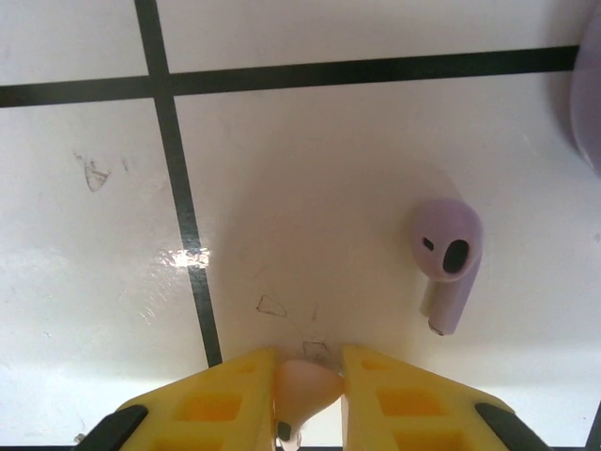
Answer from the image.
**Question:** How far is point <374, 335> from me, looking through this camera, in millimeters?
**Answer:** Around 89 mm.

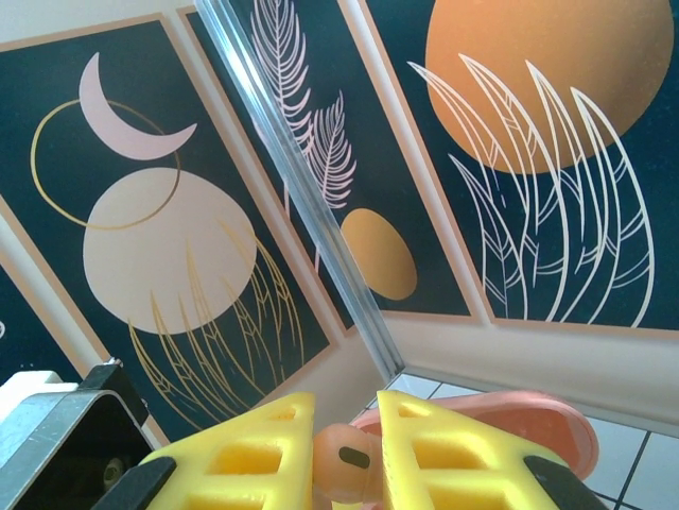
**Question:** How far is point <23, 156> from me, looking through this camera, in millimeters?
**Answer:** Around 541 mm.

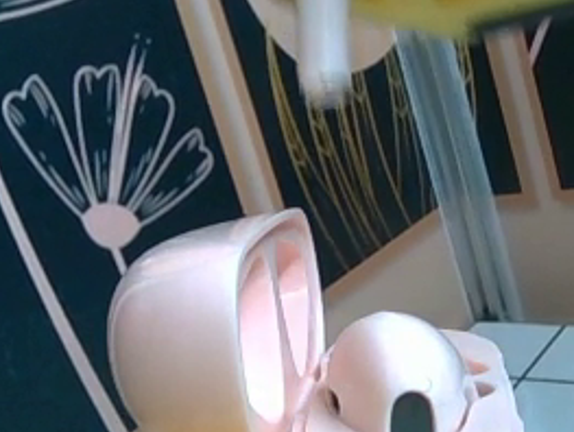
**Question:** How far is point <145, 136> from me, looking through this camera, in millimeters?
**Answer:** Around 621 mm.

